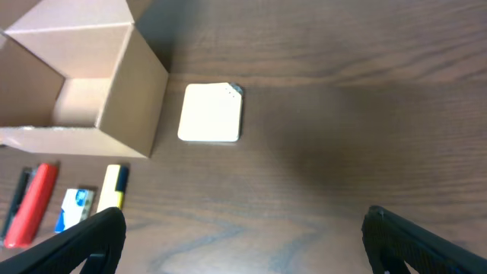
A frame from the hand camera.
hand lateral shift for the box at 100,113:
5.5 in left
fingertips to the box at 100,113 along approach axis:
6.1 in
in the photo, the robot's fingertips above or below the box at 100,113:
below
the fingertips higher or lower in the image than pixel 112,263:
higher
